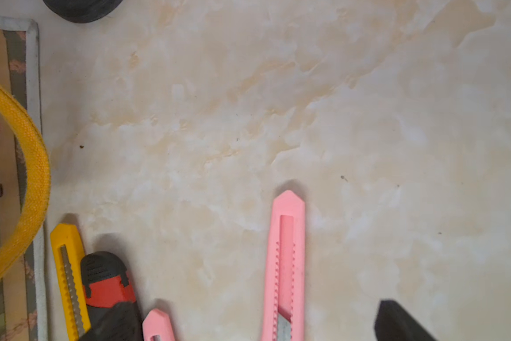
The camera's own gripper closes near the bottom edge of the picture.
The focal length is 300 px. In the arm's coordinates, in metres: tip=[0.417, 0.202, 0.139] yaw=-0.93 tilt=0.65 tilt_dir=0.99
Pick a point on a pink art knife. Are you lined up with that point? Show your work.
Pink art knife: at (283, 267)
Going straight down, the gripper lands at: (299, 257)
Offset right in the picture ≈ -0.012 m
Offset up in the picture ≈ -0.007 m
Picture right, in the arm's axes = (cos(yaw), sin(yaw)) = (cos(-0.93), sin(-0.93)) = (0.598, -0.802)
Picture up, in the arm's axes = (-sin(yaw), cos(yaw)) = (0.802, 0.598)
Move = offset right × picture right + offset up × picture up = -0.012 × (0.598, -0.802) + (-0.007) × (0.802, 0.598) = (-0.013, 0.005) m
Goal = tip + move = (0.417, 0.202) + (-0.013, 0.005) = (0.404, 0.207) m
Distance to move = √((-0.013)² + 0.005²) = 0.014 m
Lined up (within 0.02 m)? 0.014 < 0.02, so yes
